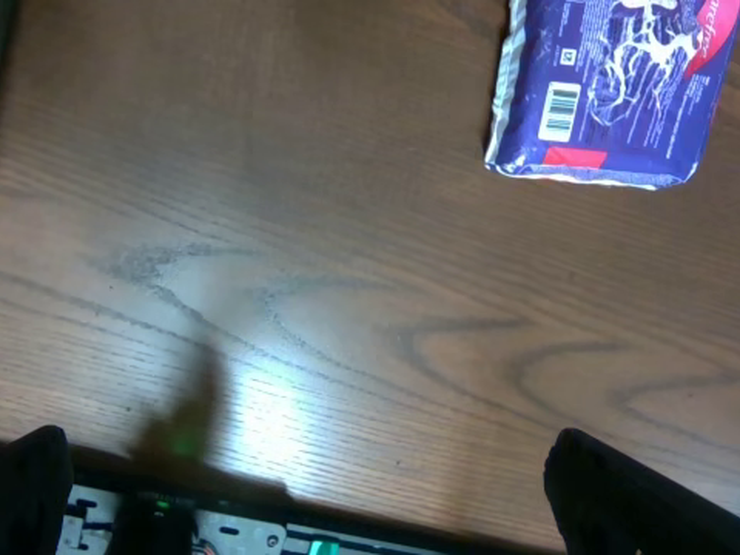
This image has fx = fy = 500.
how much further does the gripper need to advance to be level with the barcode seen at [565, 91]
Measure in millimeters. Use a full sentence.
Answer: The fingertips would draw even with the barcode seen at [565, 91] after a forward move of 240 millimeters.
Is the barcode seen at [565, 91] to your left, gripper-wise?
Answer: nope
